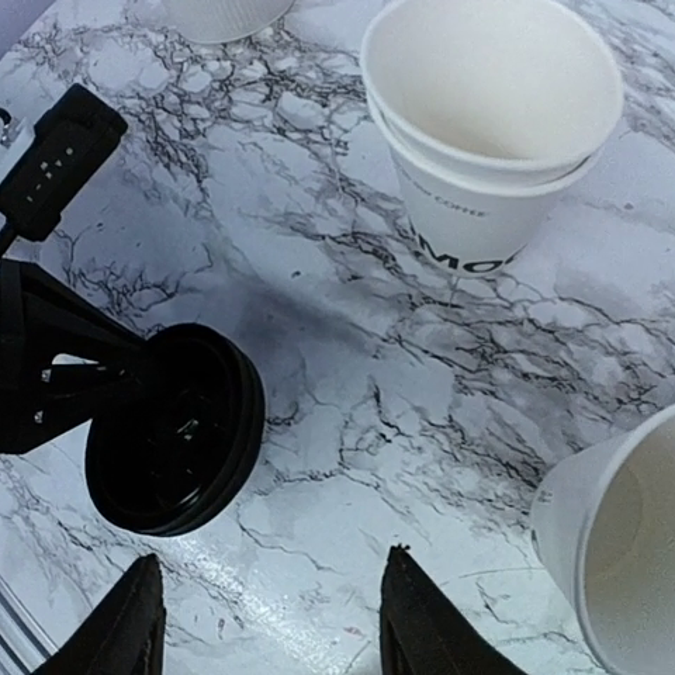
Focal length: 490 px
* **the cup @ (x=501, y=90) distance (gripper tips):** 0.184m.
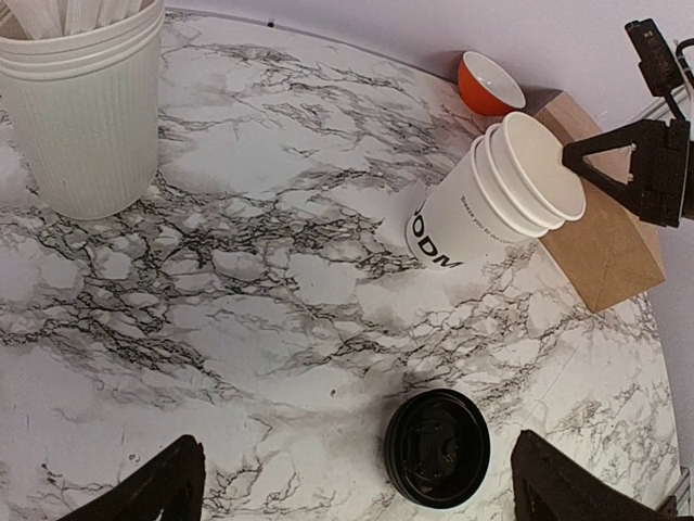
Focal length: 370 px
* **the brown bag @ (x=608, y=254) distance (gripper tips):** 0.427m.
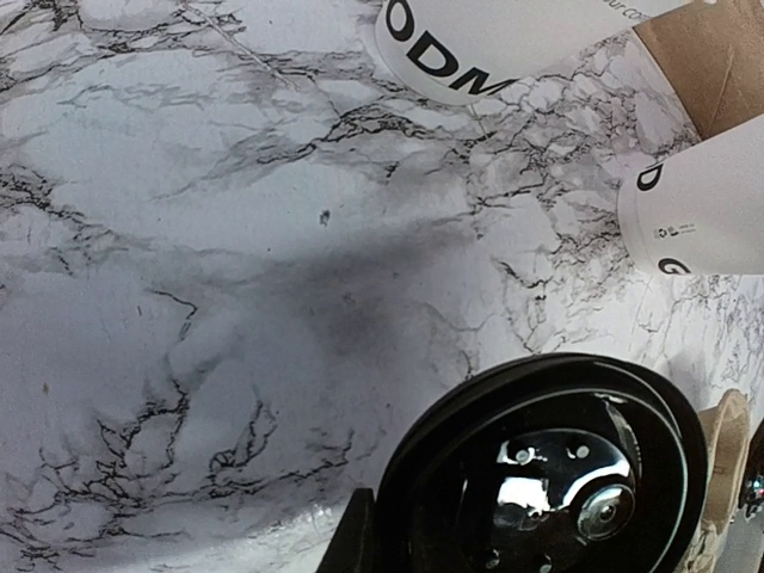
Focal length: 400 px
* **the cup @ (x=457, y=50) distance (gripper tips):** 0.139m.
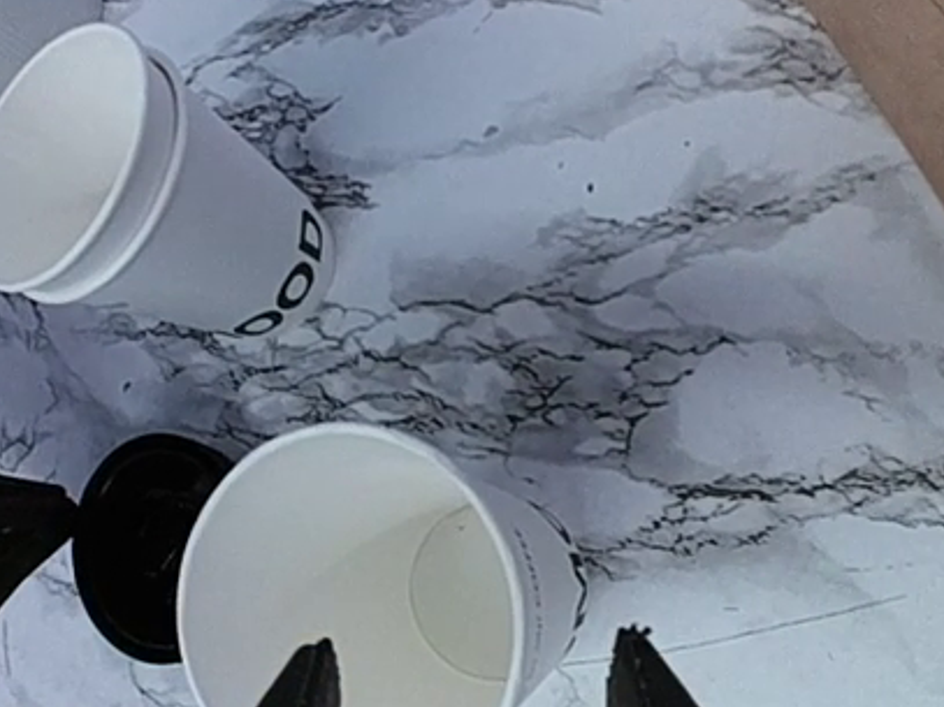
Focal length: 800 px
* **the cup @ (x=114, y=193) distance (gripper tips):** 0.159m.
